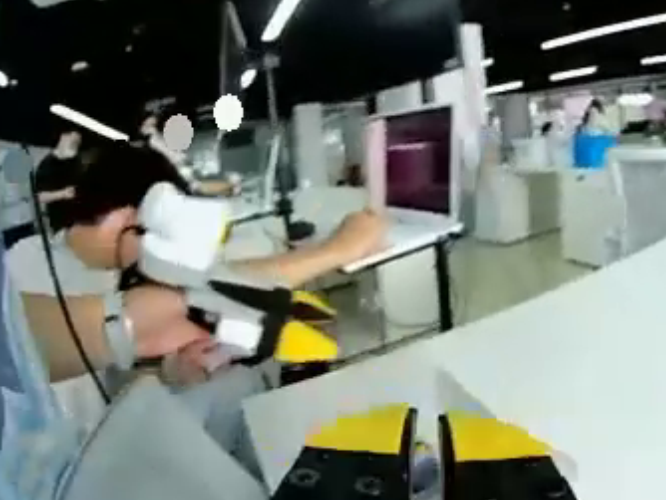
<question>What's the depth of pixel (228, 74) in this frame, in inches? Round it.</question>
<answer>52 in</answer>
<question>Check if pixel (180, 479) is closer to camera than pixel (455, 477). Return a boolean.</question>
<answer>false</answer>
<question>Range to pixel (74, 337), in inches? Round it.</question>
<answer>13 in</answer>
<question>Can you tell how much farther the camera is from pixel (555, 246) than from pixel (164, 251), in inches? Round it.</question>
<answer>121 in</answer>
<question>I need to know: is pixel (192, 321) over 8.5 in from the camera? Return a boolean.</question>
<answer>true</answer>
<question>Please give distance of pixel (164, 251) from pixel (455, 477). (in inches) Round it.</question>
<answer>12 in</answer>
<question>If you measured straight from pixel (74, 337) to pixel (192, 321) with a ruler, what would you get, in inches? Round it.</question>
<answer>5 in</answer>
